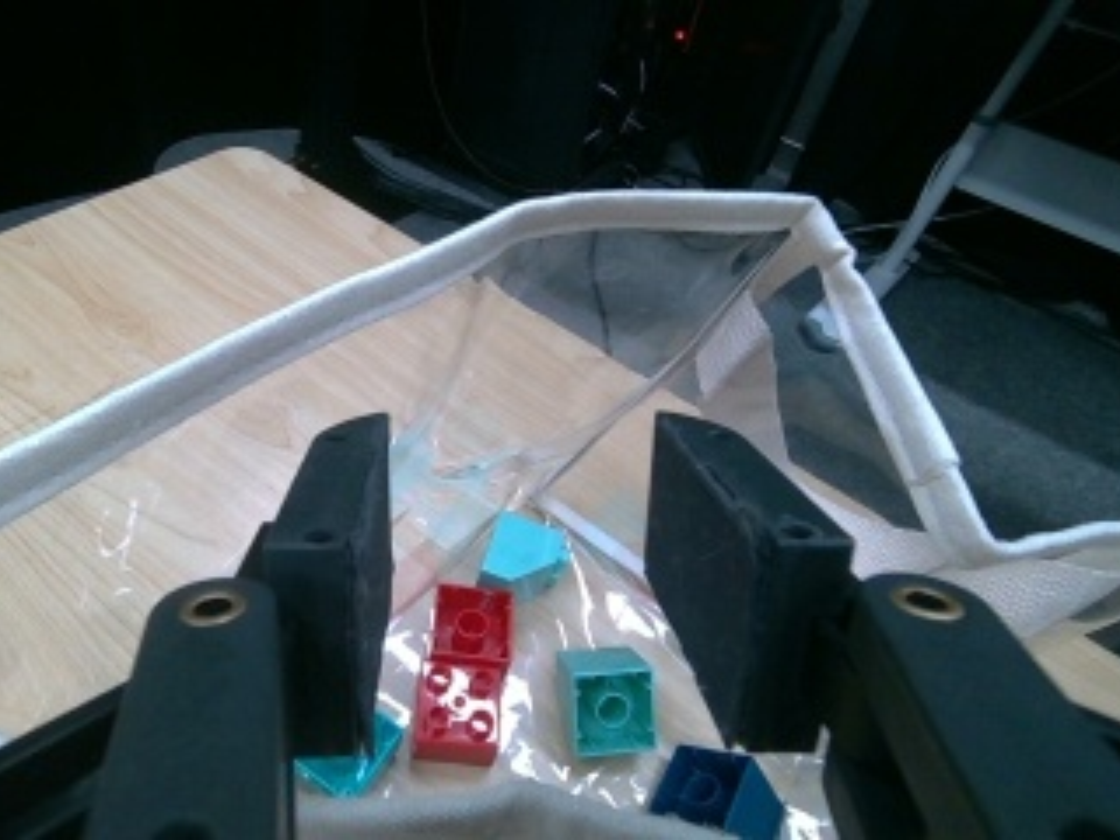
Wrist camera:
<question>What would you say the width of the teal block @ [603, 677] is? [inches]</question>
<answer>1.4 inches</answer>
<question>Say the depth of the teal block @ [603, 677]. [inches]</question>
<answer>11.4 inches</answer>
